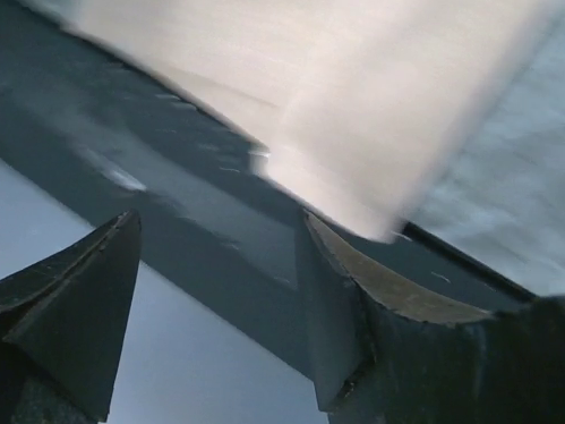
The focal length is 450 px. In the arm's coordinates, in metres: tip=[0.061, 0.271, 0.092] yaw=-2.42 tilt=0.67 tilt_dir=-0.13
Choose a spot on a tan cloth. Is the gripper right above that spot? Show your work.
Tan cloth: at (350, 28)
Going straight down, the gripper lands at: (307, 144)
Gap right in the picture ~ 0.016 m
Gap up in the picture ~ 0.056 m
Picture right, in the arm's axes = (cos(yaw), sin(yaw)) = (cos(-2.42), sin(-2.42)) = (-0.751, -0.661)
Picture up, in the arm's axes = (-sin(yaw), cos(yaw)) = (0.661, -0.751)
Move = gap right * picture right + gap up * picture up = 0.016 * (-0.751, -0.661) + 0.056 * (0.661, -0.751) = (0.025, -0.053) m
Goal = tip + move = (0.061, 0.271) + (0.025, -0.053) = (0.086, 0.218) m
Length of the move = sqrt(0.025**2 + (-0.053)**2) = 0.059 m
Lined up (within 0.02 m)? 0.059 >= 0.02, so no
